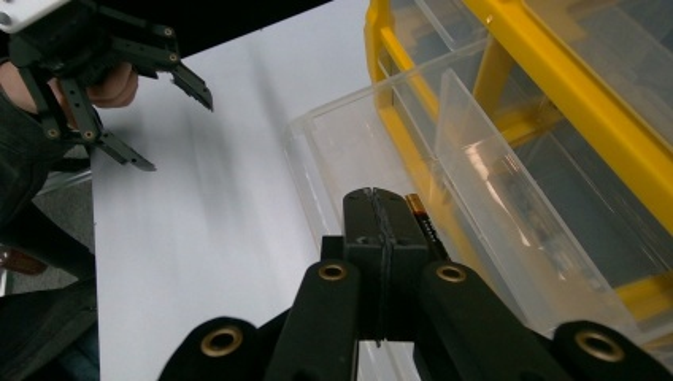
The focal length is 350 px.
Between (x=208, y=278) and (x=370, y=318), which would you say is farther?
(x=208, y=278)

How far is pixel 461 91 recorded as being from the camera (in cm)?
14.7

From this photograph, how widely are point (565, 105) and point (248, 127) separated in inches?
13.48

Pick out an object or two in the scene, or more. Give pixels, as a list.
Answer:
- pulled-out clear drawer [334, 150]

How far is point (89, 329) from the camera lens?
1.287 ft

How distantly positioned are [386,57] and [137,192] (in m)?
0.31

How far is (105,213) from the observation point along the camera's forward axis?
381mm

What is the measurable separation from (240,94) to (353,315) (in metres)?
0.41

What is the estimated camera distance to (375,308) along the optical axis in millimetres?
83

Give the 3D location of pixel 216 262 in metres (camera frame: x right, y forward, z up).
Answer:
(-0.117, 0.336, -0.071)

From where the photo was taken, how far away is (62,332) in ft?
1.28

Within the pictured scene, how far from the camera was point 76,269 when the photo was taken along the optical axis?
0.57 metres

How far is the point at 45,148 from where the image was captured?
1.091 feet

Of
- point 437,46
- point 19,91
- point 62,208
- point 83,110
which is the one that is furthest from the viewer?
point 62,208

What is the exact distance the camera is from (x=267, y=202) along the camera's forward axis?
358 millimetres

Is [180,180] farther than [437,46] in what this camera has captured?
Yes

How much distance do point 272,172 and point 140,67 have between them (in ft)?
0.50

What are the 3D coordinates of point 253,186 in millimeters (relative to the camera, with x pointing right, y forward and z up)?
(-89, 369, 4)
